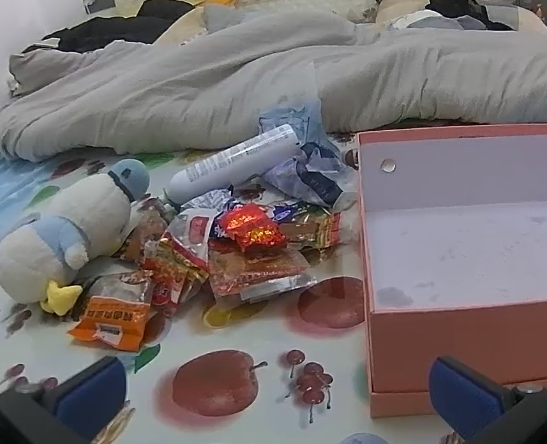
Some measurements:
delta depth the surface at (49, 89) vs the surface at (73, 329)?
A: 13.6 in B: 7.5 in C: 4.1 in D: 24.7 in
D

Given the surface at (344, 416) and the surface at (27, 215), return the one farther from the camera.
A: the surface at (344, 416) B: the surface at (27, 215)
B

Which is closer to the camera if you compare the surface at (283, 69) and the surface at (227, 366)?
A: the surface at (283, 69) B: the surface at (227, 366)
B

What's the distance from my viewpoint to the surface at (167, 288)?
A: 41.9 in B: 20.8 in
B

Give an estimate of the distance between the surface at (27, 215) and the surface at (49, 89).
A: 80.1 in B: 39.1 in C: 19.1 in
C

